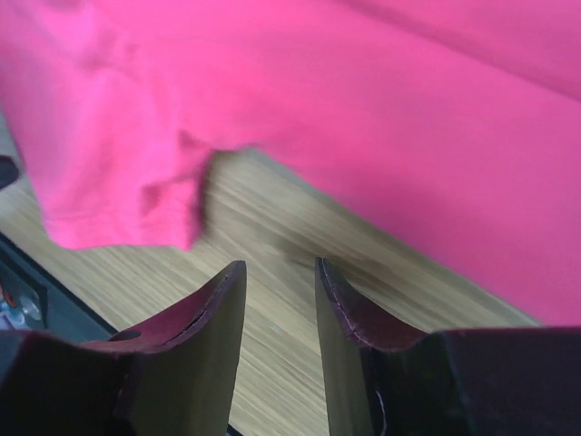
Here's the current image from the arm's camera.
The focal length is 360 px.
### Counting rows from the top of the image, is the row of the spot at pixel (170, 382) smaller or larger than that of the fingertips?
Larger.

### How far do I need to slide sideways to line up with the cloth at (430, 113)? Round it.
Right 4 cm.

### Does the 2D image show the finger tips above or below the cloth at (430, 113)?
Below.

